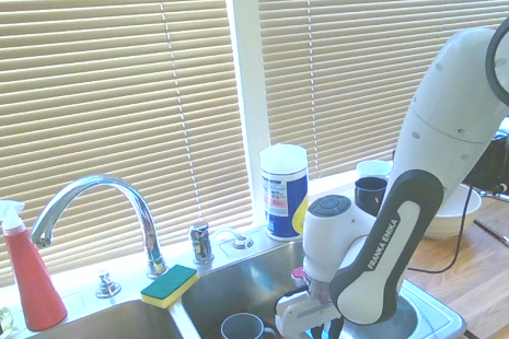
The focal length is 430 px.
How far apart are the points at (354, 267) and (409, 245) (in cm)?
8.3
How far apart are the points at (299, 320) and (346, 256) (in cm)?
18.7
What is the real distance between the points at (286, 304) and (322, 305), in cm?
7.2
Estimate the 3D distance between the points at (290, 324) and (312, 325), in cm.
5.0
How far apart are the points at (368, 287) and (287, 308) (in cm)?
21.2
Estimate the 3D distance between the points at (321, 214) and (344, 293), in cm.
12.9
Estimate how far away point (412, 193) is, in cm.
50.4
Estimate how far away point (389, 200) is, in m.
0.520
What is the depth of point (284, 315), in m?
0.735
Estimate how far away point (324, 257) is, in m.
0.686
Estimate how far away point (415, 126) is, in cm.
51.0
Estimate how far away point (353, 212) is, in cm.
66.6
